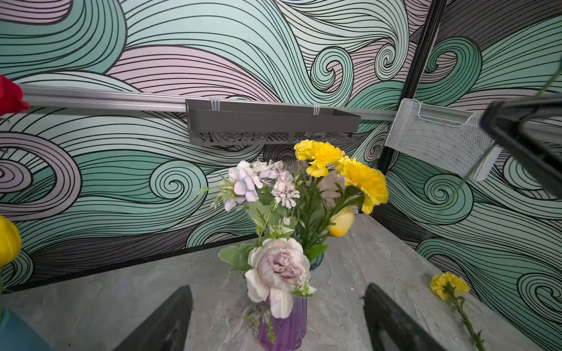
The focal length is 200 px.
Query: Please give distance of the spot at pixel (241, 54) from the yellow tulip bud at (341, 223). Roughly is fine.
Result: 421 millimeters
Query: quick q: the yellow tulip bud at (341, 223) farther from cam than the spot at pixel (150, 62)?
Result: No
Query: What's the spatial distance between the spot at pixel (412, 89) and the spot at pixel (202, 206)? Roughly is fine.
Result: 794 millimeters
Query: How far would I have to move to get from the spot at pixel (150, 62) to the spot at pixel (140, 175) in a straight line? Roughly is fine.
Result: 246 millimeters
Query: The spot at pixel (412, 89) nearer to the lens than the spot at pixel (122, 297)?
Result: No
Query: Please tell me the depth of the spot at pixel (202, 206) as seen from the camera. Roughly is fine.
Result: 587 millimeters
Query: Please tell me the depth of the spot at pixel (140, 175) as seen from the camera. Roughly is fine.
Result: 487 millimeters
Query: Between the spot at pixel (122, 297) and the spot at pixel (311, 133), what's the distance? Roughly is fine.
Result: 556 millimeters
